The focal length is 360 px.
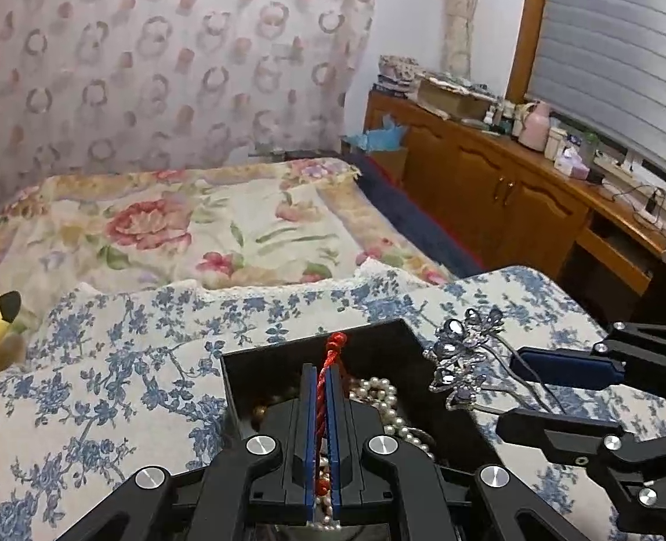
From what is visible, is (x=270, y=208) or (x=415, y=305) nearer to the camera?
(x=415, y=305)

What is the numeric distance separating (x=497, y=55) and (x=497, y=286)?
6.210ft

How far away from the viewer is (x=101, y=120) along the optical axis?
1438mm

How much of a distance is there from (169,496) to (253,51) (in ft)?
6.625

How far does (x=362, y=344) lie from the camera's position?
0.240 m

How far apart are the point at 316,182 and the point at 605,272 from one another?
4.053 feet

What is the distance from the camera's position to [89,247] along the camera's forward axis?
0.774 meters

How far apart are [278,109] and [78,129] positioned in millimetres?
1123

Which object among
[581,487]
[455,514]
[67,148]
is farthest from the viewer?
[67,148]

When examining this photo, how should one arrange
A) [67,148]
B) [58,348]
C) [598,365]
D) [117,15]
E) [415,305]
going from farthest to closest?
1. [67,148]
2. [117,15]
3. [58,348]
4. [415,305]
5. [598,365]

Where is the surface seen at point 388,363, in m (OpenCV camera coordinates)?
(0.042, 0.068, 0.256)

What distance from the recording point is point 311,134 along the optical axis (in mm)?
2050

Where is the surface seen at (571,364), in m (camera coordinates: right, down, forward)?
(0.114, 0.043, 0.138)

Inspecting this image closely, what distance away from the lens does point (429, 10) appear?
1.822m

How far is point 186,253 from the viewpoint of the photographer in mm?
823

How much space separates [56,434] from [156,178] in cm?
113.4

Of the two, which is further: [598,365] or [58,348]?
[58,348]

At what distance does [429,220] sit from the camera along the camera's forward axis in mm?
1139

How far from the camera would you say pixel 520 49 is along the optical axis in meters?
1.462

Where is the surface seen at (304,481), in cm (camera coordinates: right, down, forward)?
(-0.6, 4.7, 6.9)

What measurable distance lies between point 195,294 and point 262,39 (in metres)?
1.595

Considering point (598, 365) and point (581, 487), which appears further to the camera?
point (581, 487)

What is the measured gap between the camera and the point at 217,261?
2.674 ft
